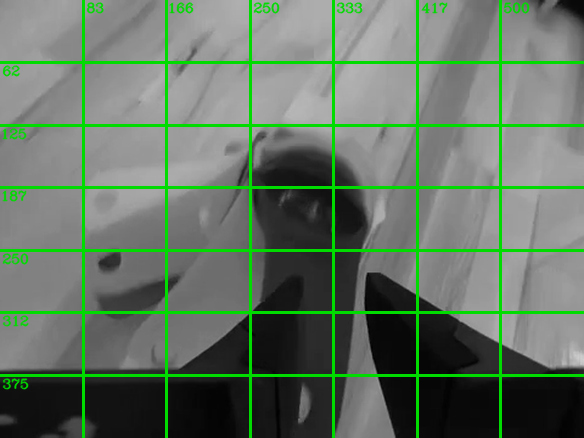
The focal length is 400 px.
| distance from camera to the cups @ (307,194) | 7 inches. |
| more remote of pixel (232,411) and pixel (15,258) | Pixel (15,258). |
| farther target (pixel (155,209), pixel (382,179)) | Pixel (382,179). |
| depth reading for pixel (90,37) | 11 inches. |
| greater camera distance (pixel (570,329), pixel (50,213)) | Pixel (570,329). |
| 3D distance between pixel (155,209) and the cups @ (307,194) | 3 inches. |
